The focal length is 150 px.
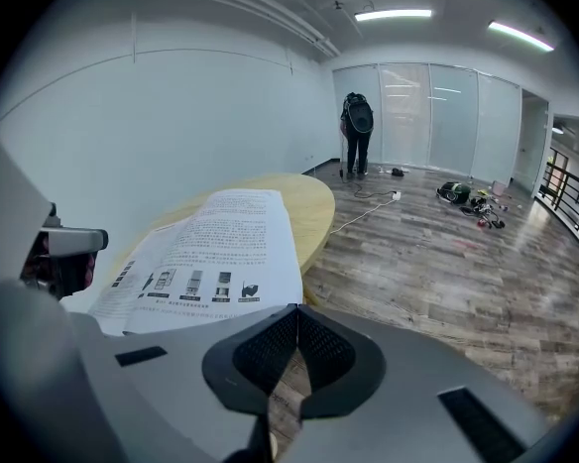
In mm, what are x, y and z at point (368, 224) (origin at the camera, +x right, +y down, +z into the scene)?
(750, -67, 1322)

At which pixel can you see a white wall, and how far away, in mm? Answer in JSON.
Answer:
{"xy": [175, 125], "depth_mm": 1092}

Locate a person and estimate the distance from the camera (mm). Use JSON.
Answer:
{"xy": [356, 136], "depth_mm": 1999}

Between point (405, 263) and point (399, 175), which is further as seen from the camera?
point (399, 175)

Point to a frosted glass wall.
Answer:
(423, 115)

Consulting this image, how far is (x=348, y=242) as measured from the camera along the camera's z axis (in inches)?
46.71

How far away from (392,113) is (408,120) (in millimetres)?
403

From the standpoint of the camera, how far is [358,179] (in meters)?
2.363

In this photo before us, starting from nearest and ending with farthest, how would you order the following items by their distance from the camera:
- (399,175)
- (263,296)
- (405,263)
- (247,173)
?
(263,296) < (405,263) < (247,173) < (399,175)

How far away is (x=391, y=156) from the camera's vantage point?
2.940 m

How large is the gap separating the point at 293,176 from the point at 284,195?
0.492 feet

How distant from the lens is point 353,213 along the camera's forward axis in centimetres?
152.5

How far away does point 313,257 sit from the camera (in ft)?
0.555

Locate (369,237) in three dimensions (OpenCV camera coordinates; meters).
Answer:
(0.680, 0.050, 1.181)

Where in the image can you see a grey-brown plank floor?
[454, 266]

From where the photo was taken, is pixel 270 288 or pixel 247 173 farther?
pixel 247 173

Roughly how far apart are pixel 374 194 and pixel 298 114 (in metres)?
2.059

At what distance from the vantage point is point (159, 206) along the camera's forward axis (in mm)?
1203

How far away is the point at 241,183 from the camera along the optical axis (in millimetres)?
501

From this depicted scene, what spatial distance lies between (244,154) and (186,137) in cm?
75.5

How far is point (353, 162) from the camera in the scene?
2389mm
